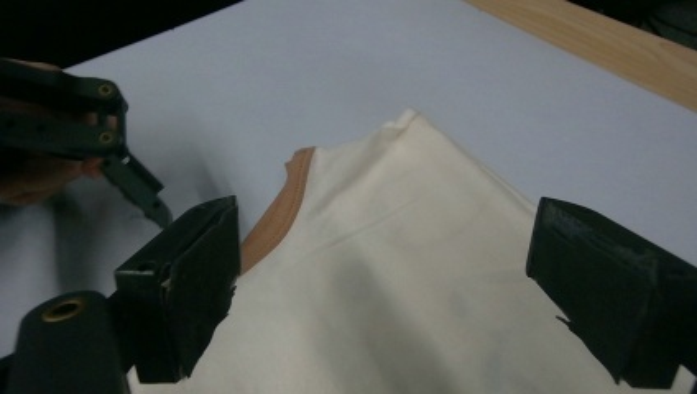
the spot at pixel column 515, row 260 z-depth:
17.8 centimeters
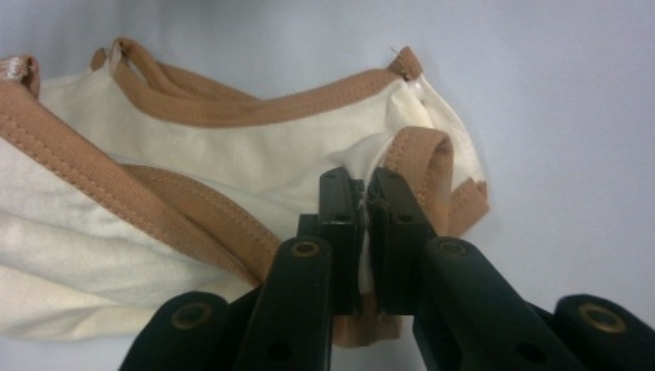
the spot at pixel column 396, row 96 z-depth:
13.2 centimeters
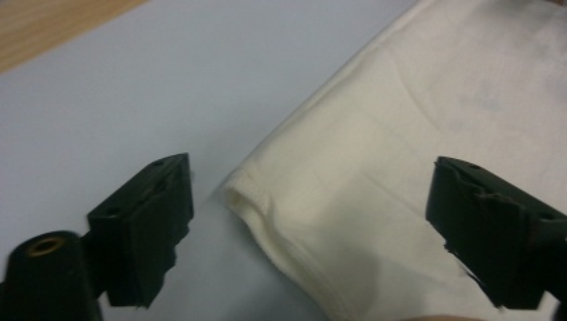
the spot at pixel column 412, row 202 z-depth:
13.6 centimeters
